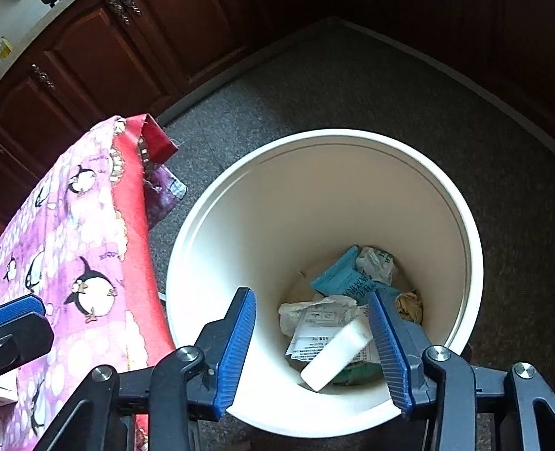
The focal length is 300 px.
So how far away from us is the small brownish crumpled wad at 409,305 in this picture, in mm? About 367 mm from the camera.
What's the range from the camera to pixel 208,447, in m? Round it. I'd say 0.58 m.
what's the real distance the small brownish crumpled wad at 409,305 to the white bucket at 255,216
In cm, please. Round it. About 24 cm apart.
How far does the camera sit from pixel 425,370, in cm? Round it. Pixel 425,370 sits about 7 cm away.
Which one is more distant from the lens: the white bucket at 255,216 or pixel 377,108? The farther one is pixel 377,108.
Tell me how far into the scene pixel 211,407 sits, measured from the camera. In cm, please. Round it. Maybe 7 cm.
